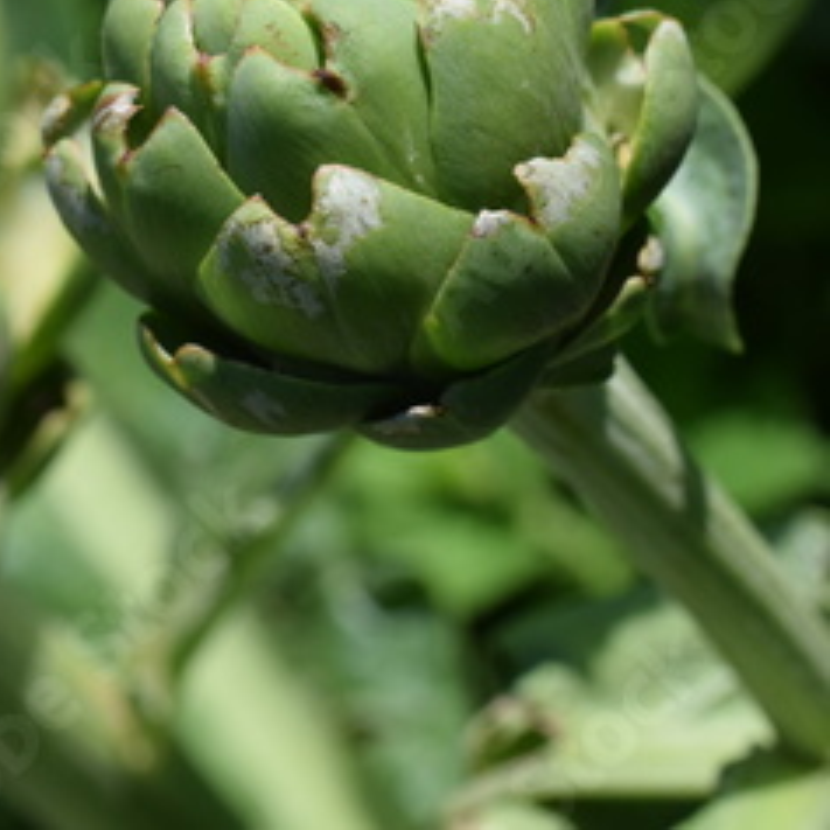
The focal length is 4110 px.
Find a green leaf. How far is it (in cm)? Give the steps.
Position in the image: (705, 225)
Opposite edges: (691, 334), (723, 96)
Apparent size = sqrt((723 - 691)**2 + (334 - 96)**2) = 240 px
Physical size ~ 2.5 cm
Distance = focal length * physical size / apparent size = 4110 * 2.5 / 240 = 42.8 cm
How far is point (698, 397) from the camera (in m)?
0.565
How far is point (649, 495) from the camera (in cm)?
42.2
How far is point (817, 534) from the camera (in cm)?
49.6
